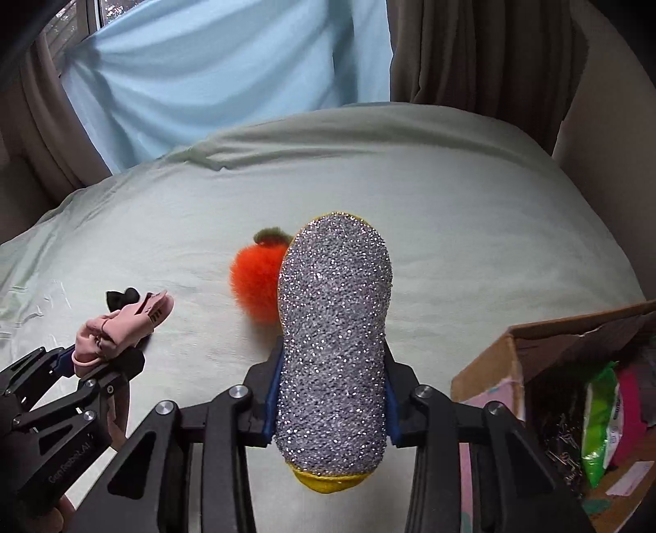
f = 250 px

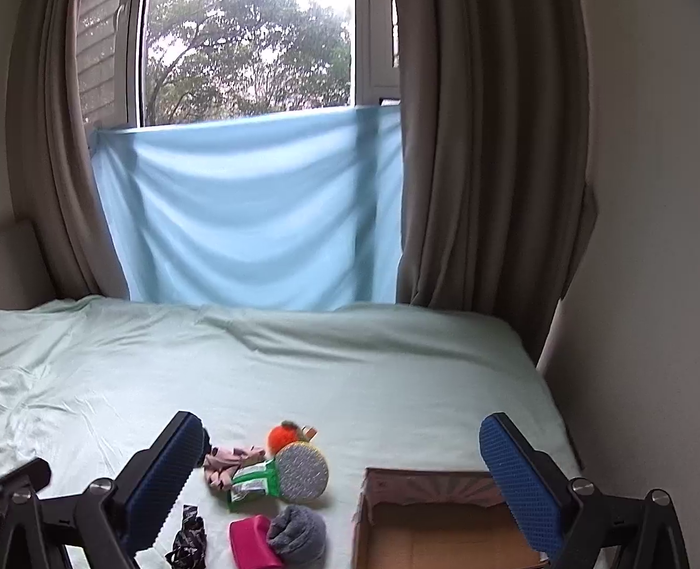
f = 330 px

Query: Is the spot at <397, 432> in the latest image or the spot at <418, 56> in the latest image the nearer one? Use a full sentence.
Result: Between the spot at <397, 432> in the latest image and the spot at <418, 56> in the latest image, the one more in the foreground is the spot at <397, 432> in the latest image.
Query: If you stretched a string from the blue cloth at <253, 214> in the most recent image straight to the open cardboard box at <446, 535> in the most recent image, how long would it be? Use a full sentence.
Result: In the real scene, the blue cloth at <253, 214> in the most recent image and the open cardboard box at <446, 535> in the most recent image are separated by 977 mm, point to point.
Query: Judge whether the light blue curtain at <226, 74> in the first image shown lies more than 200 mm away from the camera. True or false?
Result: True
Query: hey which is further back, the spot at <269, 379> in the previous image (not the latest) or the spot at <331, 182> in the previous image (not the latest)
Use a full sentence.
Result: Ranking the spot at <269, 379> in the previous image (not the latest) and the spot at <331, 182> in the previous image (not the latest) by depth, the farther comes out as the spot at <331, 182> in the previous image (not the latest).
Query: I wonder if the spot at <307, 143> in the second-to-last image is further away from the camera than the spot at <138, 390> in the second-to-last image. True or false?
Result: True
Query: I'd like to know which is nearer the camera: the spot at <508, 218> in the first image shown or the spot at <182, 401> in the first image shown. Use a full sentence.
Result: Of the spot at <508, 218> in the first image shown and the spot at <182, 401> in the first image shown, the shallower in depth is the spot at <182, 401> in the first image shown.
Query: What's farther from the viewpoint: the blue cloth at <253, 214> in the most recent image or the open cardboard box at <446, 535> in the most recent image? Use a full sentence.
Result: Out of the blue cloth at <253, 214> in the most recent image and the open cardboard box at <446, 535> in the most recent image, the one further from the camera is the blue cloth.
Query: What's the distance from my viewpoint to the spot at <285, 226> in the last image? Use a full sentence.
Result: The photo places the spot at <285, 226> in the last image at a depth of 1015 mm.
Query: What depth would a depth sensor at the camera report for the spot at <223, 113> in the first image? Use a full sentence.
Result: The distance between the lens and the spot at <223, 113> in the first image is 614 mm.
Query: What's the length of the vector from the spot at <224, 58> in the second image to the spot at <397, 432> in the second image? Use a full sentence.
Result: Taking depth into account, the spot at <224, 58> in the second image and the spot at <397, 432> in the second image are 1178 mm apart.
